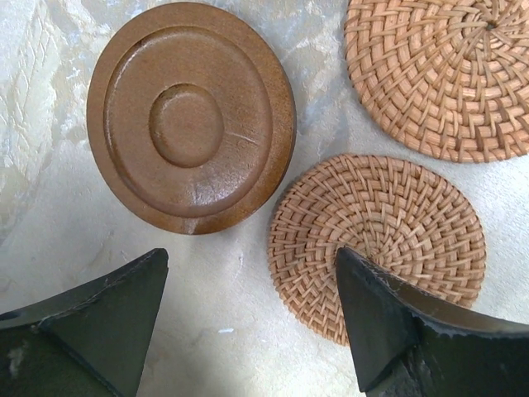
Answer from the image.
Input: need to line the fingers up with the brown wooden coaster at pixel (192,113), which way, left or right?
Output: Left.
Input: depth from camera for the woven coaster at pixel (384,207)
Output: 14.6 cm.
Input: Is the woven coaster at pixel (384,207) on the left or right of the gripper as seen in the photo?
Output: Right.
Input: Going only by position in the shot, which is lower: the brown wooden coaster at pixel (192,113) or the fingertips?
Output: The fingertips.
